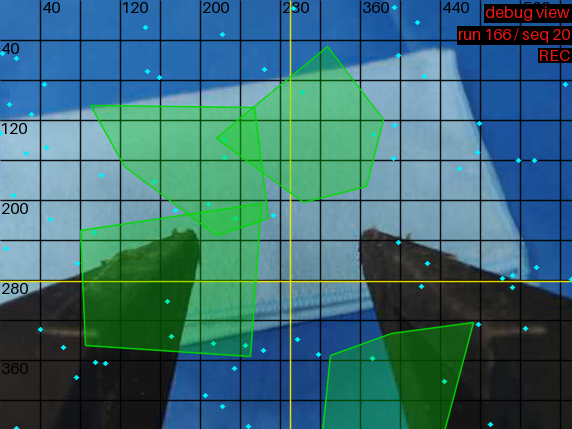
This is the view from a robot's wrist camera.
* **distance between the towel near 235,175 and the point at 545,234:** 0.162 m.
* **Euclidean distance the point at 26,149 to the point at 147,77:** 0.086 m.
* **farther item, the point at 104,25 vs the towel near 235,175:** The point at 104,25.
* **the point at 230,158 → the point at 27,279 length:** 0.122 m.
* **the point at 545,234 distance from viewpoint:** 0.357 m.
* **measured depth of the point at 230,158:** 0.376 m.
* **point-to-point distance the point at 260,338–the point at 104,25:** 0.240 m.
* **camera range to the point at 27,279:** 0.339 m.
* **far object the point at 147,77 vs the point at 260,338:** The point at 147,77.
